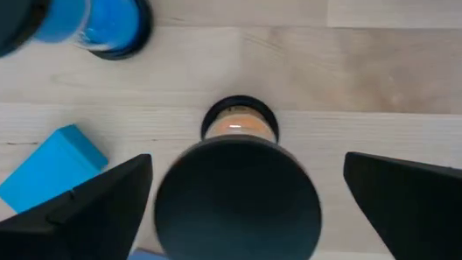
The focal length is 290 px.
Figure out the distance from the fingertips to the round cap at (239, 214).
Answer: Around 3.5cm to the round cap at (239, 214).
